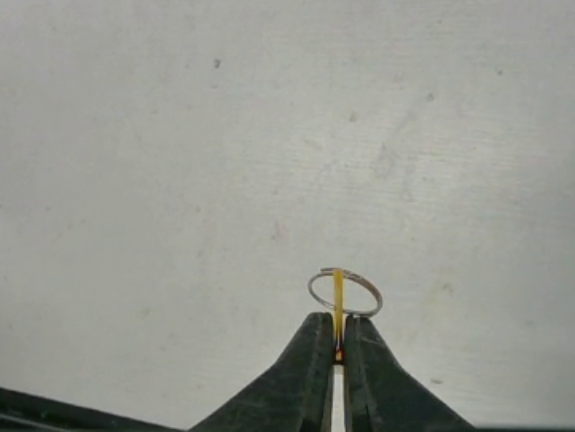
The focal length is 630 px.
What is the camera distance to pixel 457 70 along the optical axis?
327 millimetres

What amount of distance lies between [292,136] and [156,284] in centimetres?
12.4

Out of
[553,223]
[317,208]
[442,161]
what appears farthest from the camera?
[317,208]

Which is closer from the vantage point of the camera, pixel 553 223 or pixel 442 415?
pixel 442 415

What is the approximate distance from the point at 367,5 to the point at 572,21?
0.359 ft

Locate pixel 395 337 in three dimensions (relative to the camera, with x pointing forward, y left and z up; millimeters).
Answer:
(331, -58, -65)

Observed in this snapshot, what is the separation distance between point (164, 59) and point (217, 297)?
150 mm

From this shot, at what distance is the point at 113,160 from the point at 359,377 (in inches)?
13.31

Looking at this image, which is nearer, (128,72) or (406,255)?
(406,255)

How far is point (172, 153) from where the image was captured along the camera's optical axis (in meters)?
0.393

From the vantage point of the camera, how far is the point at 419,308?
12.86 inches

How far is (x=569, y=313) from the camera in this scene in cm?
29.7

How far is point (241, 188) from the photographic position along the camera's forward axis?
37.3 centimetres

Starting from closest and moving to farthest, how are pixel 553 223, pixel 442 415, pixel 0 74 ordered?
pixel 442 415 < pixel 553 223 < pixel 0 74

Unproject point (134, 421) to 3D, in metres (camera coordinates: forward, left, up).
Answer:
(0.391, 0.094, -0.127)

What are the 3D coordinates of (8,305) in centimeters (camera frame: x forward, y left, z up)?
(43.7, 18.6, -6.0)

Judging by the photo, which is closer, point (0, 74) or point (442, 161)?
point (442, 161)

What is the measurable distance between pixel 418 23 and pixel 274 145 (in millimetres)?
104

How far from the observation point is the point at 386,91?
13.46 inches

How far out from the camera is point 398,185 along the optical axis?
336 millimetres

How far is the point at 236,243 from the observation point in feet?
1.221

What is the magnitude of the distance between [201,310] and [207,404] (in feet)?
0.183

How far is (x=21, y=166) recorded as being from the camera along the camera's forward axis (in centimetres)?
44.0
